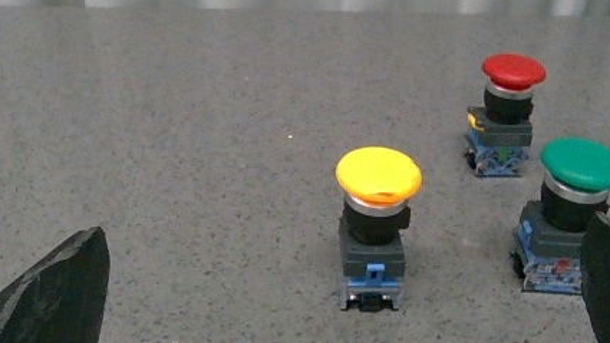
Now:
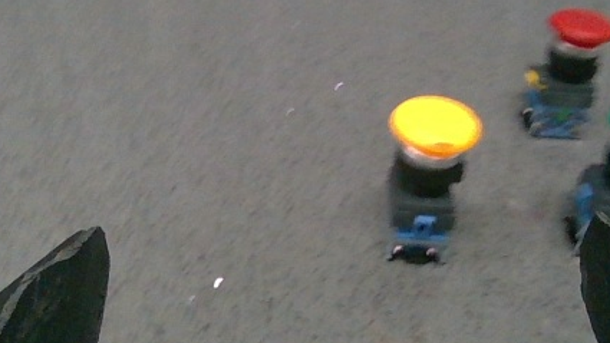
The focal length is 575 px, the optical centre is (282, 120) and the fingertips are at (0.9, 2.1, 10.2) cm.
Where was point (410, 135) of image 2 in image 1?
[354, 186]
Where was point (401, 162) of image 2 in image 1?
[349, 212]
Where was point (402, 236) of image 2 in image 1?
[355, 285]
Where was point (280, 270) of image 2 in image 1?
[237, 328]
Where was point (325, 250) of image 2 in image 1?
[281, 304]
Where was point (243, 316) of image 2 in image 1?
out of view
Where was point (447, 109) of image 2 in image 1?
[388, 159]
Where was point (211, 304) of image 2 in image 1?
out of view
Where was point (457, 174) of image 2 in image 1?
[403, 220]
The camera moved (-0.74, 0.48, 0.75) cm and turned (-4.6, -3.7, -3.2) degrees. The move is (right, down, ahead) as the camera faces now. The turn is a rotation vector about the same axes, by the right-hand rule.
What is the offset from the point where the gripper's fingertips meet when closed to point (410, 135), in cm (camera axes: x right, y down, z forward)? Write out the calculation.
Match in image 1: (354, 186)
Lens distortion: small
Without the rotation = (354, 186) rotated by (4.6, 3.7, 3.2) degrees = (389, 145)
Disparity in x = 389 - 410 = -21 px
Pixels from centre = 389 - 282 = 107 px
Depth = (focal length · move right - pixels from centre · move ahead) / disparity = (575 · (-0.74) - 107 · 0.75) / (-21) = (-425.5 - 80.25) / (-21) = -505.75 / (-21) = 24.1 cm
Right of the camera = (x - centre x) · depth / focal length = (410 - 282) · 24.1 / 575 = 5.4 cm
Down from the camera = (y - centre y) · depth / focal length = (135 - 120) · 24.1 / 575 = 0.6 cm
From the fingertips = (right, down, depth) - fingertips = (5.4, 0.6, 24.1) - (0.9, 2.1, 10.2) = (4.5, -1.5, 13.9) cm
Between the fingers? no
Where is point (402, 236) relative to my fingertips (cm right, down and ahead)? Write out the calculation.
Match in image 1: (355, 285)
Lens distortion: small
Without the rotation = (355, 285) rotated by (4.6, 3.7, 3.2) degrees = (383, 242)
Disparity in x = 383 - 402 = -19 px
Pixels from centre = 383 - 282 = 101 px
Depth = (focal length · move right - pixels from centre · move ahead) / disparity = (575 · (-0.74) - 101 · 0.75) / (-19) = (-425.5 - 75.75) / (-19) = -501.25 / (-19) = 26.4 cm
Right of the camera = (x - centre x) · depth / focal length = (402 - 282) · 26.4 / 575 = 5.5 cm
Down from the camera = (y - centre y) · depth / focal length = (236 - 120) · 26.4 / 575 = 5.3 cm
From the fingertips = (right, down, depth) - fingertips = (5.5, 5.3, 26.4) - (0.9, 2.1, 10.2) = (4.6, 3.2, 16.2) cm
Between the fingers? no
